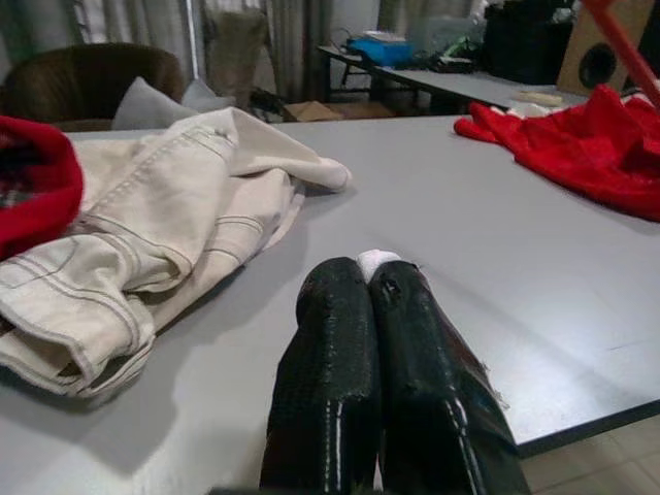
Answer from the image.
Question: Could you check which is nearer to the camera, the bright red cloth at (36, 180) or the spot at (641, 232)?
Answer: The bright red cloth at (36, 180)

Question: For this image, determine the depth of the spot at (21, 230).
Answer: Approx. 27.0 centimeters

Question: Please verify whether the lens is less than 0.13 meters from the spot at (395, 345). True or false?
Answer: True

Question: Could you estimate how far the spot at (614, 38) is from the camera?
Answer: Approx. 22.6 centimeters

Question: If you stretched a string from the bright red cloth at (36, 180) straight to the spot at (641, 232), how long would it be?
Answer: Approx. 56.7 centimeters

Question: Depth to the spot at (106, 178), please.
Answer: Approx. 37.2 centimeters

